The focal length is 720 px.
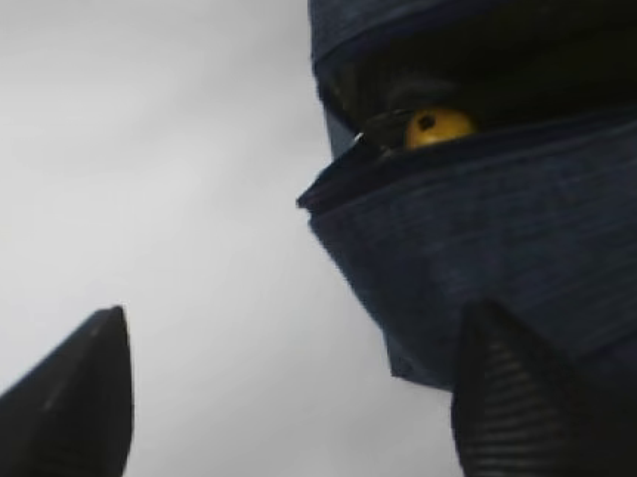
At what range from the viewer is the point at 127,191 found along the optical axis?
0.37 m

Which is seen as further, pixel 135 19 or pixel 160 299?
pixel 135 19

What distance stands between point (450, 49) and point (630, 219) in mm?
163

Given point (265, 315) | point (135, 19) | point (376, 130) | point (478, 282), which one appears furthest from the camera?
point (135, 19)

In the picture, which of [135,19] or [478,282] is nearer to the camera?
[478,282]

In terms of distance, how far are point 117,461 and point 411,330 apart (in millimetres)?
77

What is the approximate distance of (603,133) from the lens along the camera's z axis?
162 mm

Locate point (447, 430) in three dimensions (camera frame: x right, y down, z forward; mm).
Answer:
(51, 76, 296)

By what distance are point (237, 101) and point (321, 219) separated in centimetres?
24.4

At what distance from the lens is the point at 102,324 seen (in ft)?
0.35

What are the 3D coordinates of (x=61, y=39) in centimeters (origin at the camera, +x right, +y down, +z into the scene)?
(-15.8, -12.2, 43.7)

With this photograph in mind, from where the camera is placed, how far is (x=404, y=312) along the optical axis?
0.540 ft

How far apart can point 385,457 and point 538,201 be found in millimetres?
166

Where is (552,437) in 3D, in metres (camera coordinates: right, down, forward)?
(0.026, 0.022, 0.083)

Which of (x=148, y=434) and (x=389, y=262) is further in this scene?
(x=148, y=434)

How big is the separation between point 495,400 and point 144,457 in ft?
0.77

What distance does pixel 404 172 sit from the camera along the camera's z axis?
0.16 metres

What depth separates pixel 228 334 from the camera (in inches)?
12.87

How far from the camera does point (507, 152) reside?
0.16m

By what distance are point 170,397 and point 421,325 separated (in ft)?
0.59

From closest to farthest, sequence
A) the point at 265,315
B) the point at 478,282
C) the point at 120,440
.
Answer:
the point at 120,440 < the point at 478,282 < the point at 265,315

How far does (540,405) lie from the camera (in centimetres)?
8.8

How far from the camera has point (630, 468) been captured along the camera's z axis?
0.07m
